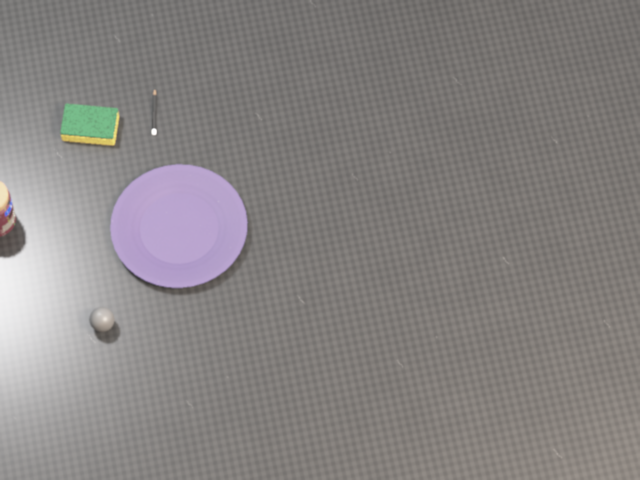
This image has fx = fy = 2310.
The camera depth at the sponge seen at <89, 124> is 409 cm.
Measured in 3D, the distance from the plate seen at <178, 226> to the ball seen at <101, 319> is 23 cm.
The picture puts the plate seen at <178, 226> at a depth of 403 cm.
